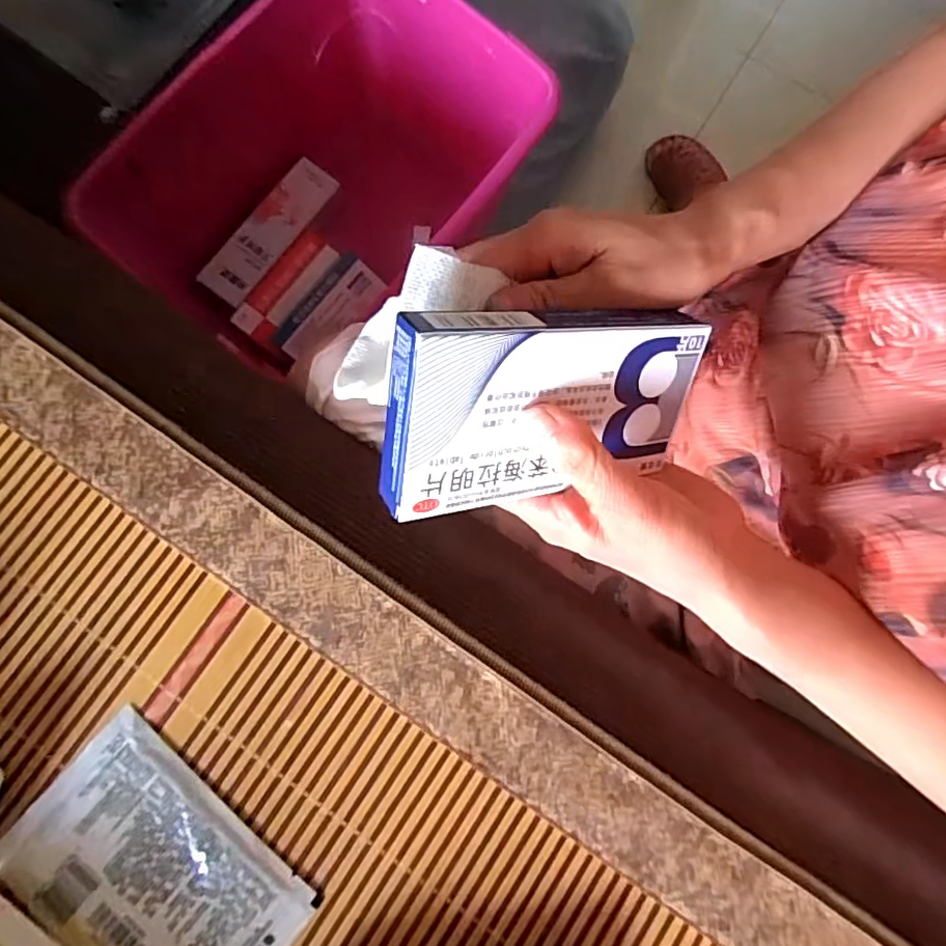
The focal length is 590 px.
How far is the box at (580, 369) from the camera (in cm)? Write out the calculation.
Endpoints: (385, 414), (680, 414)
Actual size ≈ 11.3 cm
Size in pixels = 680 − 385 = 295 px
Depth = focal length × actual size ÷ size in pixels = 590 × 11.3 ÷ 295 = 22.6 cm
